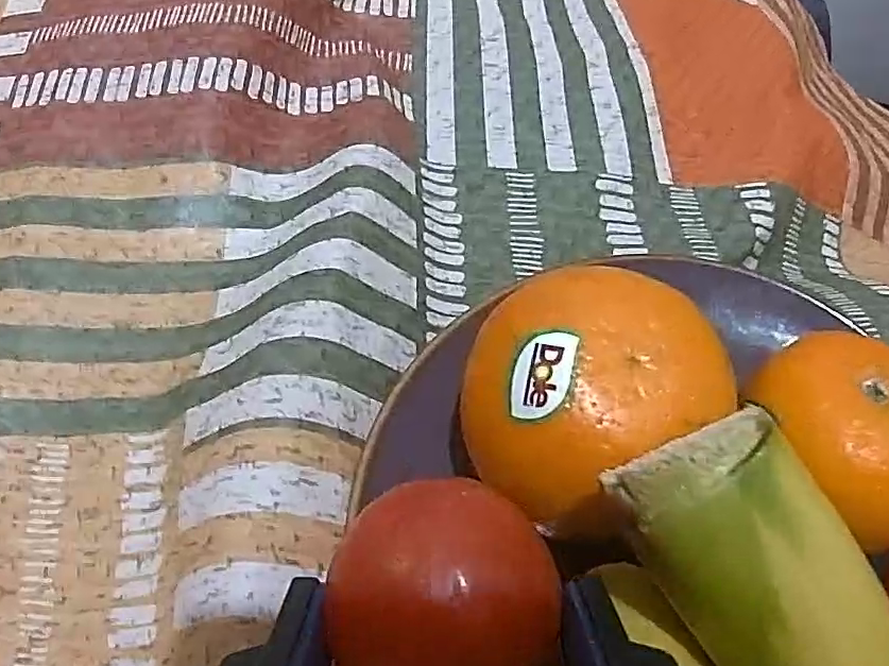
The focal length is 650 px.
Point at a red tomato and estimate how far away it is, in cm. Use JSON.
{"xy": [444, 598], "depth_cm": 10.3}
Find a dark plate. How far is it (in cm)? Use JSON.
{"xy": [779, 301], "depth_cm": 19.3}
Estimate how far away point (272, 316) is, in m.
0.172
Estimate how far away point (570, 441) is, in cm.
13.0
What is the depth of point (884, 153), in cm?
29.7
